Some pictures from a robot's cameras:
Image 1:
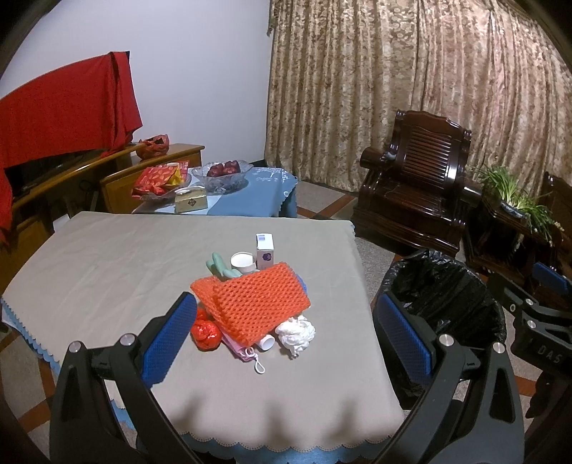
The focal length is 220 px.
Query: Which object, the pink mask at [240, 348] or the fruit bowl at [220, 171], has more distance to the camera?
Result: The fruit bowl
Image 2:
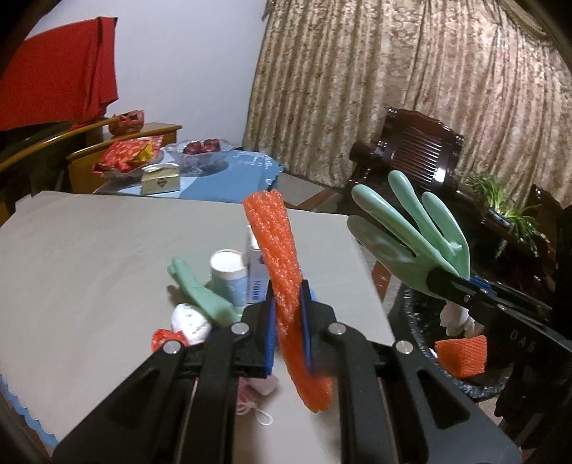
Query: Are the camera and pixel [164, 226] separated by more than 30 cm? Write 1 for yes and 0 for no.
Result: 1
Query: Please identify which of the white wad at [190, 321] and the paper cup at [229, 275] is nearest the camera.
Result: The white wad
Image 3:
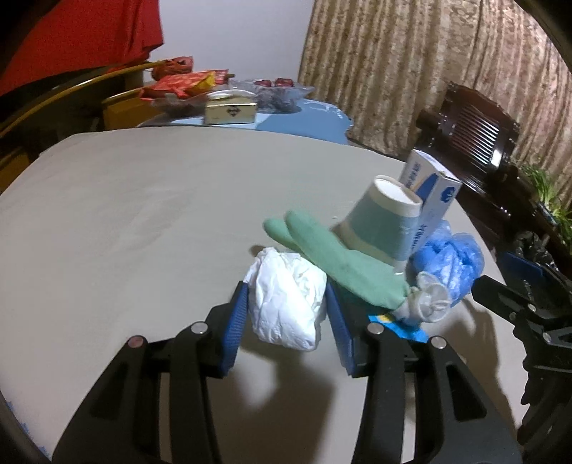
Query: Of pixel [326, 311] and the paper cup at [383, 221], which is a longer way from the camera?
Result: The paper cup at [383, 221]
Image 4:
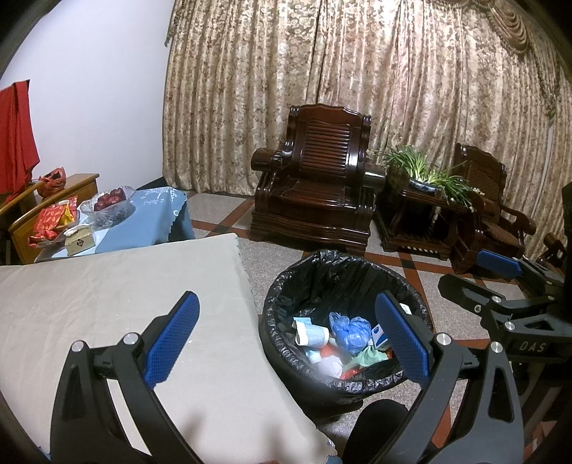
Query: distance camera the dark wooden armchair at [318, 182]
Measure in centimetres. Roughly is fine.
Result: 176 cm
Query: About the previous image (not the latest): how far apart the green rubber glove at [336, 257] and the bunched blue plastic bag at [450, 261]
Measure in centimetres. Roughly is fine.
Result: 14 cm
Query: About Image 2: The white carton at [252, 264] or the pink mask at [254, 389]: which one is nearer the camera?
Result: The pink mask
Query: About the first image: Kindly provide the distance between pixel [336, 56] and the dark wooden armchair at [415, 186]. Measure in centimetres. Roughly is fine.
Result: 154 cm
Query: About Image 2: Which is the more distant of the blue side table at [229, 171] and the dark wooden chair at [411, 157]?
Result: The dark wooden chair
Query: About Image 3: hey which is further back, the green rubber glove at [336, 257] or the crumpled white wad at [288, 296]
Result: The green rubber glove
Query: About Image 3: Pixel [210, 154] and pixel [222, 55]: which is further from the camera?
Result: Pixel [222, 55]
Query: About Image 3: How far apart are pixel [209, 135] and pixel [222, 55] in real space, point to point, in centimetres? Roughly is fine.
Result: 157 cm
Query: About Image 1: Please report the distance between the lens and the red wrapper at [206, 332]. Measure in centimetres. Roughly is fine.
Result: 30 cm
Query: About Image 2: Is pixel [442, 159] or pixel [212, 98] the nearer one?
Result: Pixel [442, 159]
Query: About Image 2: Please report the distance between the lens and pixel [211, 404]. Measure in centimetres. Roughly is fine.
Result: 4 cm
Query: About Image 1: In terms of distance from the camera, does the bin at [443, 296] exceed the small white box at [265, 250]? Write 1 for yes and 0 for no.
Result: 1
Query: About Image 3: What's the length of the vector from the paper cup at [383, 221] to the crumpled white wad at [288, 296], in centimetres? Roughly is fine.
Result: 12 cm
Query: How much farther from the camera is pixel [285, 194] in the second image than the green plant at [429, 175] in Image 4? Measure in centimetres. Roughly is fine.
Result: 51 cm
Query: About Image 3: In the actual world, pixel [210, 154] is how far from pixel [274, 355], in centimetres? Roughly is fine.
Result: 32 cm
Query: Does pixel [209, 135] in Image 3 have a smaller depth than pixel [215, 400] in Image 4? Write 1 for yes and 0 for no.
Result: 0
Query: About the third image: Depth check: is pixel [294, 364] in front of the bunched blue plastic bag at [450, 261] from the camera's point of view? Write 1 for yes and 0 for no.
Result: 1
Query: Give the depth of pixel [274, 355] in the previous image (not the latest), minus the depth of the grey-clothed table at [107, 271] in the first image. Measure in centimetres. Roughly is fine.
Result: -31 cm
